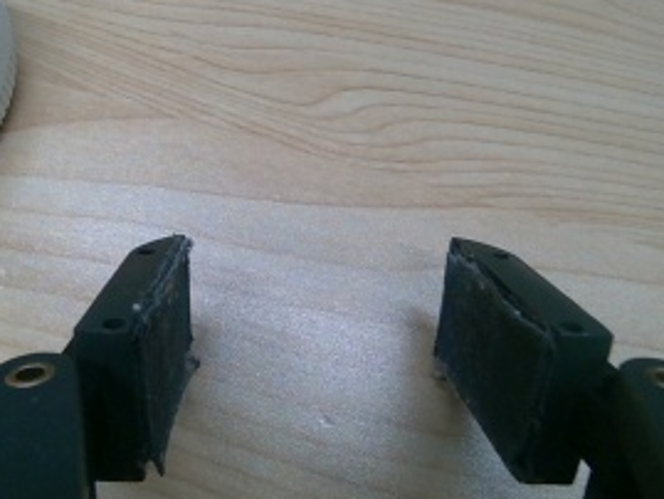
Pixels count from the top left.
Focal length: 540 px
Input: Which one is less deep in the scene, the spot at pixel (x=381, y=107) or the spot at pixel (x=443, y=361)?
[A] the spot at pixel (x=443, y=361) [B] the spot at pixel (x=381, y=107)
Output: [A]
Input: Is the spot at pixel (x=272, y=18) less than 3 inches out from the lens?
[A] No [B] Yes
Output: [A]
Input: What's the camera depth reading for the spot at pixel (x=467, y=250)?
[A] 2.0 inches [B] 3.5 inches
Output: [B]
